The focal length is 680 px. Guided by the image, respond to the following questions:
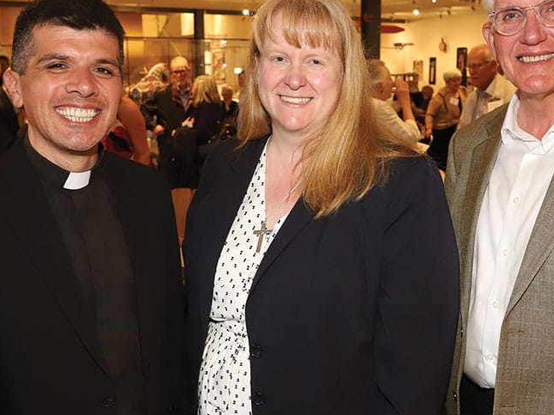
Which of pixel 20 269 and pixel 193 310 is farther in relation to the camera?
pixel 193 310

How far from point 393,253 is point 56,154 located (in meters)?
0.87

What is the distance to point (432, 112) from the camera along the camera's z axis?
8481mm

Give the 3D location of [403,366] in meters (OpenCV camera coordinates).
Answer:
(0.30, 0.38, 1.59)

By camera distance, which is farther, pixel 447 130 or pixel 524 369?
pixel 447 130

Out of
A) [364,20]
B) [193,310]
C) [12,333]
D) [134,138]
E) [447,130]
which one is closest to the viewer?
[12,333]

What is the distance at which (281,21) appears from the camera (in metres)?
1.68

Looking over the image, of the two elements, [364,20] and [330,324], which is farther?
[364,20]

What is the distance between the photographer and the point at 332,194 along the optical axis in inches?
63.9

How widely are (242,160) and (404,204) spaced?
538 millimetres

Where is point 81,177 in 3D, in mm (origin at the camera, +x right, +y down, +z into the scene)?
(-494, -76, 1744)

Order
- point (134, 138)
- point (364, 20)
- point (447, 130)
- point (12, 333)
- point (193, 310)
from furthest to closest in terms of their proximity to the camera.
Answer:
point (364, 20) → point (447, 130) → point (134, 138) → point (193, 310) → point (12, 333)

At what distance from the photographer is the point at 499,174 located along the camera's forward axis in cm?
182

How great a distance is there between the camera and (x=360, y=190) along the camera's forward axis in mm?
1614

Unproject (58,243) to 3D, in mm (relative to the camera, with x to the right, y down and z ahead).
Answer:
(-505, 84, 1602)

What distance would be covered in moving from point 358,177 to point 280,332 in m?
0.42

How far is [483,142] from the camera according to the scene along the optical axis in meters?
1.95

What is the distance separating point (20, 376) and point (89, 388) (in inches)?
6.1

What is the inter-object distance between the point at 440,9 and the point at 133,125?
1354 cm

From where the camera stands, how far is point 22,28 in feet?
5.53

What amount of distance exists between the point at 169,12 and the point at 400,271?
9.03m

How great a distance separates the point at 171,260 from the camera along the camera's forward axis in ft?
6.21

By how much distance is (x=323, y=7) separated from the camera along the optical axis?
1664mm
